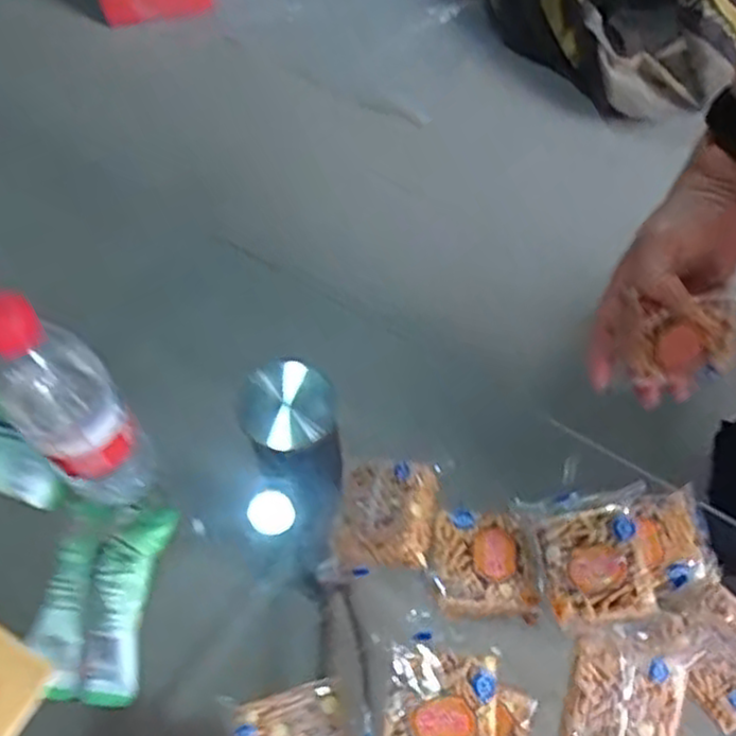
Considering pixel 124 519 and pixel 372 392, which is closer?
pixel 124 519

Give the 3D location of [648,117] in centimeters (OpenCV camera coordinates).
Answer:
(50.6, -45.2, 142.0)

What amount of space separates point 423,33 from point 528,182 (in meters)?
0.362

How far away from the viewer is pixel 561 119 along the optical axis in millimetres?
1612

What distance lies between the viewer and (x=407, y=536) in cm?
52.2

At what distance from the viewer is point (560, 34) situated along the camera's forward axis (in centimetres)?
146.7

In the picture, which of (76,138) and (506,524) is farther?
(76,138)

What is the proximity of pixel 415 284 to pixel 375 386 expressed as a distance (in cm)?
22.3

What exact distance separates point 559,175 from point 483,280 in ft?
0.892

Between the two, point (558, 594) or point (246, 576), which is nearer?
point (558, 594)

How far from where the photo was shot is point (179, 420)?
163.2 centimetres

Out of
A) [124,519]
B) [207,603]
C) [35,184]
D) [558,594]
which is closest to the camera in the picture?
[558,594]

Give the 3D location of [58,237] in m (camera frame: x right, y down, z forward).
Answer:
(-0.581, -0.246, 1.481)

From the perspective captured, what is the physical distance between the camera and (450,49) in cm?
153.0

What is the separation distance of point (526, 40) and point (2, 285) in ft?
3.663

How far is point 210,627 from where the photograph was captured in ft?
3.315

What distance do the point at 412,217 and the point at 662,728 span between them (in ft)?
4.001

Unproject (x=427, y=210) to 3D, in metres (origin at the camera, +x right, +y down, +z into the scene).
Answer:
(0.120, -0.315, 1.576)

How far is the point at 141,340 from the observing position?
1546mm

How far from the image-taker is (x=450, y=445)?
159.4 centimetres

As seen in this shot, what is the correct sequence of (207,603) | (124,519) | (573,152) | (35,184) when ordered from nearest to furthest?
(124,519) < (207,603) < (35,184) < (573,152)

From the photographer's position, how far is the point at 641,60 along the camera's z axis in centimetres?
137.8

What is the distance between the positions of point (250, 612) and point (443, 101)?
1.019 m
